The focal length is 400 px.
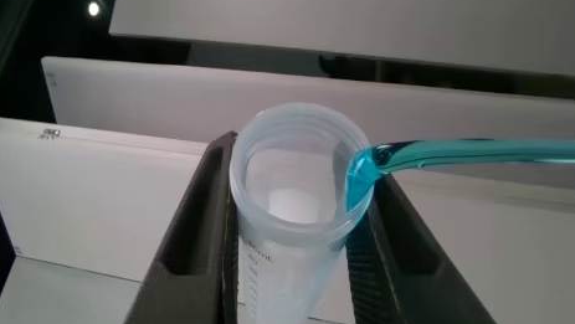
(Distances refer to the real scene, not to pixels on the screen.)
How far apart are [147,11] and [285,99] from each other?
2.718 feet

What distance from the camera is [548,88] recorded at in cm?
140.3

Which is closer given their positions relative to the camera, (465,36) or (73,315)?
(73,315)

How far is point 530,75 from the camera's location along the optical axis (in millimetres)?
1384

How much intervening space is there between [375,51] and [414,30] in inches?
5.72

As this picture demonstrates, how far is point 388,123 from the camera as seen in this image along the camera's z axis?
1.02 metres

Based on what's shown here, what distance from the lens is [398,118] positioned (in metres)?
1.02

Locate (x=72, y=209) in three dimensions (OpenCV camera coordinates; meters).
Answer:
(-0.586, 0.129, 1.040)

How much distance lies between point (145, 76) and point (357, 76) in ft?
2.45

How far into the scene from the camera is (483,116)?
3.222 ft

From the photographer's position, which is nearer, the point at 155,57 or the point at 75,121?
the point at 75,121

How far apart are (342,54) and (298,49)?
153 mm

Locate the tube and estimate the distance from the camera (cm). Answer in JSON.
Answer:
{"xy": [293, 201], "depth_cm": 11.0}

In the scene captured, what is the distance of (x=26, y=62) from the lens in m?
1.99

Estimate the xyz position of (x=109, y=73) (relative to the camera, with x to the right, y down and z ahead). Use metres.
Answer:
(-0.499, -0.248, 1.083)

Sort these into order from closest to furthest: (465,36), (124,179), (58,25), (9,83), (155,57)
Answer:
(124,179), (465,36), (155,57), (9,83), (58,25)

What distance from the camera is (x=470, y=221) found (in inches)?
31.47

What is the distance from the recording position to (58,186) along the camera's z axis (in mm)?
992
